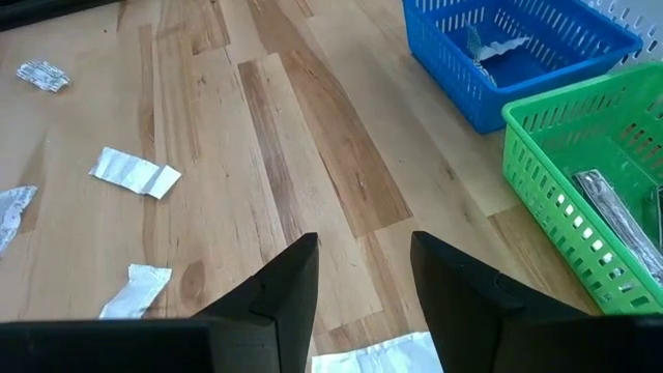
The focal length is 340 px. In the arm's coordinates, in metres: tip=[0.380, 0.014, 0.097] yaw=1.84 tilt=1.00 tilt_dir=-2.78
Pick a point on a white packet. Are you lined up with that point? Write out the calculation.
White packet: pixel (379, 355)
Where the gripper would land if lowered vertically: (384, 327)
Gap right in the picture: about -0.003 m
Gap up in the picture: about -0.016 m
Picture right, in the arm's axes = (cos(yaw), sin(yaw)) = (cos(1.84), sin(1.84)) = (-0.266, 0.964)
Picture up, in the arm's axes = (-sin(yaw), cos(yaw)) = (-0.964, -0.266)
Move = gap right * picture right + gap up * picture up = -0.003 * (-0.266, 0.964) + (-0.016) * (-0.964, -0.266) = (0.016, 0.001) m
Target = tip + move = (0.380, 0.014) + (0.016, 0.001) = (0.396, 0.015) m
Length of the move = sqrt(0.016^2 + 0.001^2) = 0.016 m
Lined up (within 0.02 m)? 0.016 < 0.02, so yes
